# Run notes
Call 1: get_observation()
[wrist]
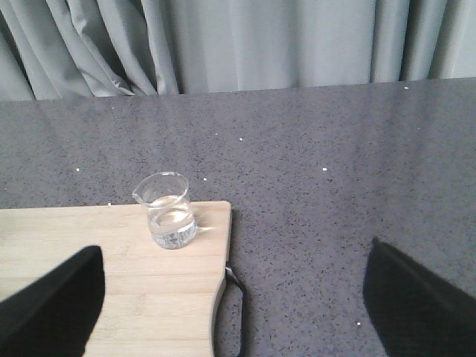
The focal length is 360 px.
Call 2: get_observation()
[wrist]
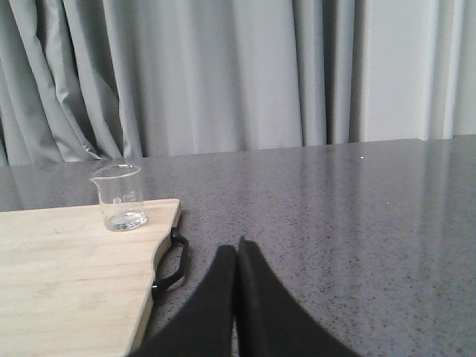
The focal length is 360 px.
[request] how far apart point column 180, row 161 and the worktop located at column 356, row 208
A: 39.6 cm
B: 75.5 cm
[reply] A
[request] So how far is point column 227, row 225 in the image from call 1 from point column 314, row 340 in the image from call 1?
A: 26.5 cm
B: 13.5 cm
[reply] B
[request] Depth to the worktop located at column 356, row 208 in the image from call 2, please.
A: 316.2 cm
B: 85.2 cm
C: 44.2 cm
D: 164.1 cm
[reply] C
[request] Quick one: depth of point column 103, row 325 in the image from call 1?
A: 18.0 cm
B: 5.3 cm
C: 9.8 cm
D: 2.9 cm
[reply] C
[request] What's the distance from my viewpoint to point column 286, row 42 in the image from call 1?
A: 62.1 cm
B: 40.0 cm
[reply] A
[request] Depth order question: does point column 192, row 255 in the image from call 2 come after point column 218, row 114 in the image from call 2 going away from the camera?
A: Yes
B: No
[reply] B
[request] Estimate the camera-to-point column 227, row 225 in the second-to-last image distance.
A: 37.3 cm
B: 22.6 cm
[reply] A
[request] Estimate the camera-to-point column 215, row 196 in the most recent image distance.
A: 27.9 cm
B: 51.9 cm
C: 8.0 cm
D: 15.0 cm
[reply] B
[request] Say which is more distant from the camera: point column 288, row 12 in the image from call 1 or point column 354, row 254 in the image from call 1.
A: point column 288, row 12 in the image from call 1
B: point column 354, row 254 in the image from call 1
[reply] A
